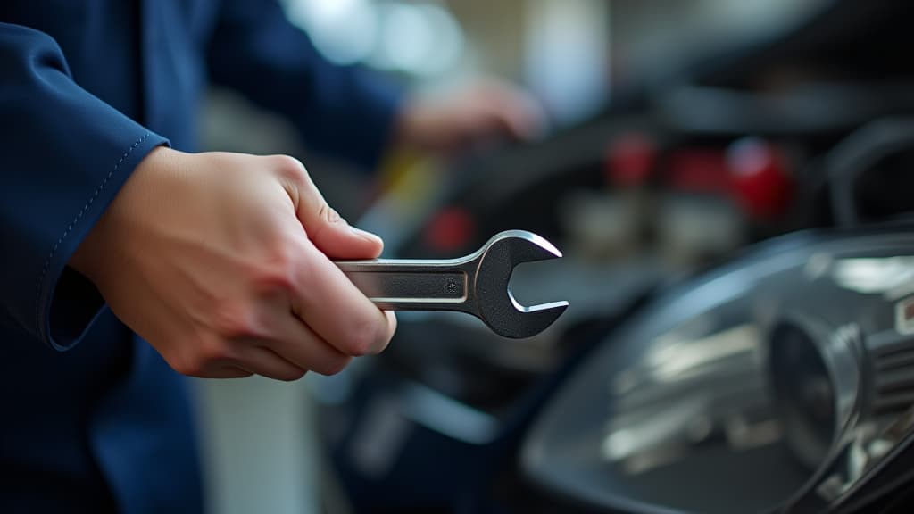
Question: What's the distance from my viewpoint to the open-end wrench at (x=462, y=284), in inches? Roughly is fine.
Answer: The estimated depth of the open-end wrench at (x=462, y=284) from the camera is 20 in.

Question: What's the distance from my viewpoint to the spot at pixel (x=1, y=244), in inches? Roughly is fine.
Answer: The estimated depth of the spot at pixel (x=1, y=244) from the camera is 21 in.

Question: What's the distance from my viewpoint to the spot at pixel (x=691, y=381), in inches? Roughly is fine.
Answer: The estimated depth of the spot at pixel (x=691, y=381) from the camera is 26 in.

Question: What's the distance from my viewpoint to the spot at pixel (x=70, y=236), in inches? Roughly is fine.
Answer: The estimated depth of the spot at pixel (x=70, y=236) from the camera is 20 in.

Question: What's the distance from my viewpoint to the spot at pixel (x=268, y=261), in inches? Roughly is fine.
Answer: The estimated depth of the spot at pixel (x=268, y=261) from the camera is 19 in.

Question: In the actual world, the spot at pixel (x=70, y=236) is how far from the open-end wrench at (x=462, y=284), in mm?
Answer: The estimated distance from the open-end wrench at (x=462, y=284) to the spot at pixel (x=70, y=236) is 151 mm.

